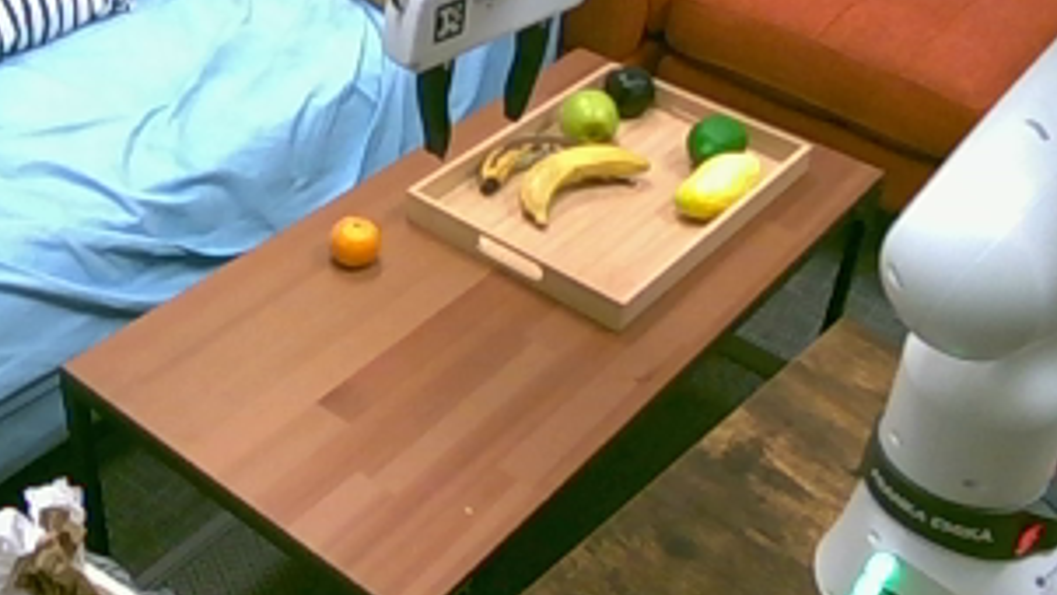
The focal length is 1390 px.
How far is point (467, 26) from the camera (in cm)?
103.2
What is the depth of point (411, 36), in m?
0.997
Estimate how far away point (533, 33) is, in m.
1.103
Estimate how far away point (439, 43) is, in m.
1.020
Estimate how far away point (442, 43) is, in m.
1.023
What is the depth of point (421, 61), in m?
1.016
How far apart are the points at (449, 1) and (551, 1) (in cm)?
11.5
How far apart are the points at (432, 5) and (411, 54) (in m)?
0.038
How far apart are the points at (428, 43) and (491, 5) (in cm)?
6.4
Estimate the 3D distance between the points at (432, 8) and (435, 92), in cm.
8.4
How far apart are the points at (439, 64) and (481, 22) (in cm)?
4.4
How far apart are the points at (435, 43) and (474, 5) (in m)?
0.042
